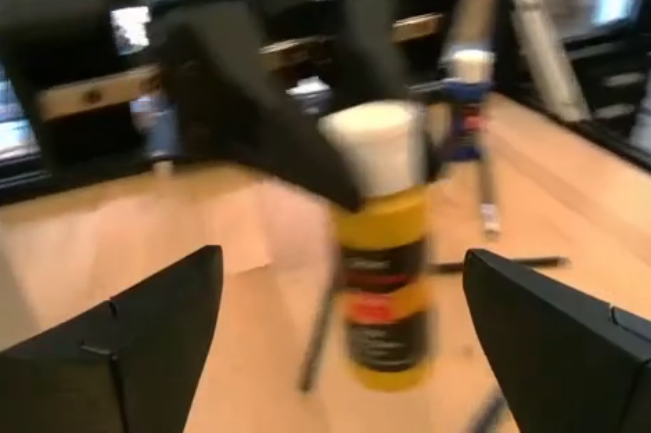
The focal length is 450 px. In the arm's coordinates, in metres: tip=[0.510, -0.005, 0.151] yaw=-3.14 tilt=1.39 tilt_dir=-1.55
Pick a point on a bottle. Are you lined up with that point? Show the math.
Bottle: pixel (374, 130)
Spot straight below the gripper: below the image
Error right in the image ≈ 0.013 m
Error up in the image ≈ 0.035 m
Image right, in the arm's axes = (cos(yaw), sin(yaw)) = (cos(-3.14), sin(-3.14)) = (-1.000, -0.002)
Image up, in the arm's axes = (-sin(yaw), cos(yaw)) = (0.002, -1.000)
Move = error right * image right + error up * image up = 0.013 * (-1.000, -0.002) + 0.035 * (0.002, -1.000) = (-0.013, -0.035) m
Target = tip + move = (0.510, -0.005) + (-0.013, -0.035) = (0.497, -0.040) m
Length of the move = sqrt((-0.013)^2 + (-0.035)^2) = 0.037 m
Lined up (within 0.02 m)? 0.037 >= 0.02, so no
